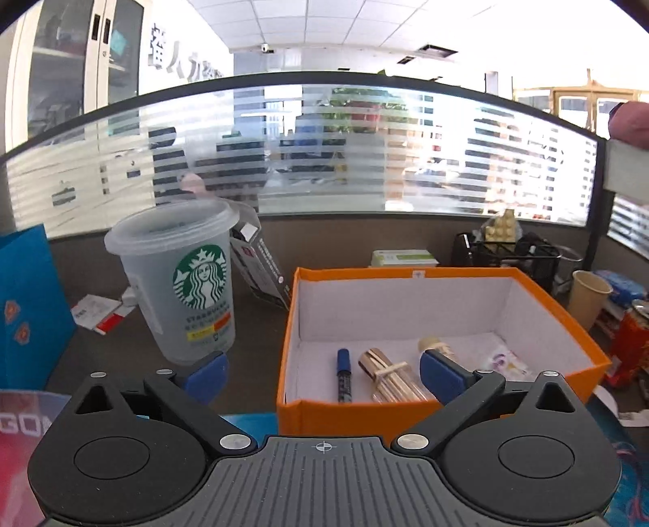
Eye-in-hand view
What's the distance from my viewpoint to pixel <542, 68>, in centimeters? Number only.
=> 290.9
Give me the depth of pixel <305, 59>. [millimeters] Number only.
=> 3773
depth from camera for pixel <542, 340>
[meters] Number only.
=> 0.276
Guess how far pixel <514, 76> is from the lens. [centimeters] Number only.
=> 352.1
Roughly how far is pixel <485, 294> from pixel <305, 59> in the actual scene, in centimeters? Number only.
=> 486.2
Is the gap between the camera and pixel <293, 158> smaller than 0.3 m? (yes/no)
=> no
